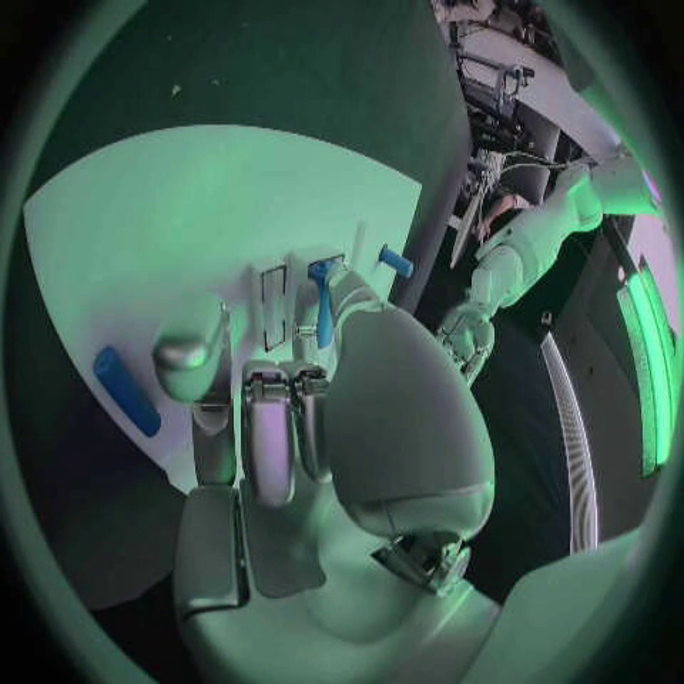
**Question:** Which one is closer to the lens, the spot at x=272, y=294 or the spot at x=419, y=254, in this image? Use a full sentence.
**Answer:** In this photo, of the spot at x=272, y=294 and the spot at x=419, y=254, the one closer to the camera is the spot at x=272, y=294.

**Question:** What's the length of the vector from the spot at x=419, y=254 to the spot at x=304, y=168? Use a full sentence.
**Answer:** The Euclidean distance from the spot at x=419, y=254 to the spot at x=304, y=168 measures 38.5 centimeters.

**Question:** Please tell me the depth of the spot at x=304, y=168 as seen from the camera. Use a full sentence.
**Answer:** The distance from the camera to the spot at x=304, y=168 comes out to 10.7 centimeters.

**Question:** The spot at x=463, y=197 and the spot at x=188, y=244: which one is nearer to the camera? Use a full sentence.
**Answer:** The nearer to the camera, of the spot at x=463, y=197 and the spot at x=188, y=244, is the spot at x=188, y=244.

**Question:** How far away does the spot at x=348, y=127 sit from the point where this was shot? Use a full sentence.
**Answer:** The picture puts the spot at x=348, y=127 at a depth of 11.2 centimeters.

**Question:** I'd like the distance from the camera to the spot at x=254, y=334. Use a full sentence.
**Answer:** From the look of it, the spot at x=254, y=334 is 14.2 centimeters from the camera.

